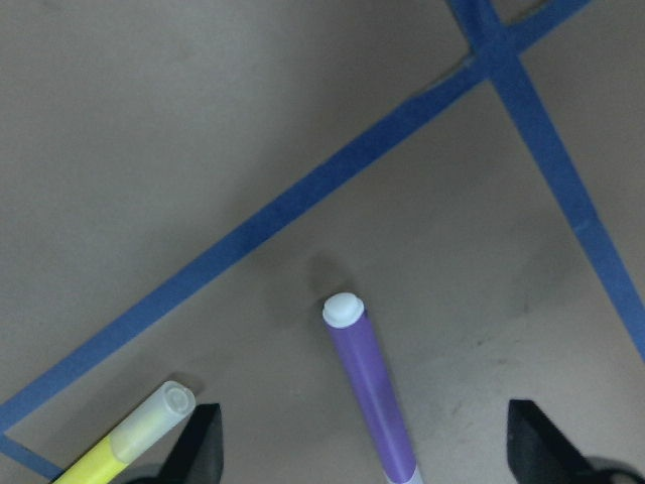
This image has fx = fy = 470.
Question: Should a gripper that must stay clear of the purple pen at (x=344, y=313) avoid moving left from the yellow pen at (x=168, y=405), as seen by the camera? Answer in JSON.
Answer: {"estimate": "no"}

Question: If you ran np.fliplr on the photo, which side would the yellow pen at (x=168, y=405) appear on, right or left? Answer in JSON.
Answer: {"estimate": "right"}

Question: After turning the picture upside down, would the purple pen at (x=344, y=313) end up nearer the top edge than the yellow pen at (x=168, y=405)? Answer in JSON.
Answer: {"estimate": "no"}

